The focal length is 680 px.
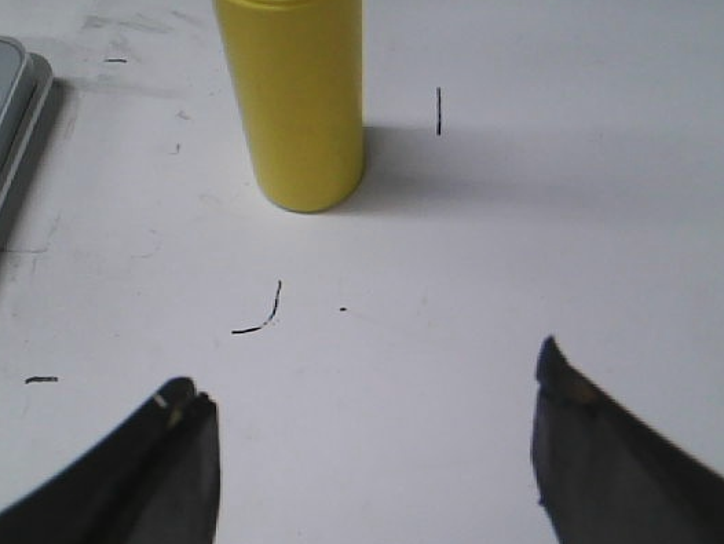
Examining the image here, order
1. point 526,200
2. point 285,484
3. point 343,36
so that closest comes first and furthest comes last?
point 343,36 → point 285,484 → point 526,200

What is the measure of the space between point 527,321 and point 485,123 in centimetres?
13.2

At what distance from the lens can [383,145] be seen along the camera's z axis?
400mm

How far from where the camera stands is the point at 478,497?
30.4cm

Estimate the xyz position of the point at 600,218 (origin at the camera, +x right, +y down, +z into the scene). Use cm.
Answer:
(13.1, -3.0, 37.4)

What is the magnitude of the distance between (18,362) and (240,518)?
0.443ft

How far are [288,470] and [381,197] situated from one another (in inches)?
6.13

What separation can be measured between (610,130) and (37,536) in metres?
0.40

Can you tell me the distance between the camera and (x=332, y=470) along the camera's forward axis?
1.017 feet

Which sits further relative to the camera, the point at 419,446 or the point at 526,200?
the point at 526,200

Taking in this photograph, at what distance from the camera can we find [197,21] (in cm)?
45.1

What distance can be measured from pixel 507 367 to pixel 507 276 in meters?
0.05

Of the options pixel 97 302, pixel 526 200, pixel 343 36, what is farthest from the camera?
pixel 526 200

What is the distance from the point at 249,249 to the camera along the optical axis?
0.37m

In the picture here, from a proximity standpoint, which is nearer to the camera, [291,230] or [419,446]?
[419,446]

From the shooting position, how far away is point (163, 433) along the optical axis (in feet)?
0.30

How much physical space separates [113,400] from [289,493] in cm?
9.6

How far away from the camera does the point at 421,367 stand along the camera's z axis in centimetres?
33.3

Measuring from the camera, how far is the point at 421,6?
457 millimetres

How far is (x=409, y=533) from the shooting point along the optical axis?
0.30 metres

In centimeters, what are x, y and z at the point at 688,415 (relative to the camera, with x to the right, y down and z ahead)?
(15.1, 6.6, 32.1)

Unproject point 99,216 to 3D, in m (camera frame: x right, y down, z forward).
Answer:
(-0.146, -0.031, 0.376)

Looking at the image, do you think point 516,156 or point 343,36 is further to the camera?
point 516,156
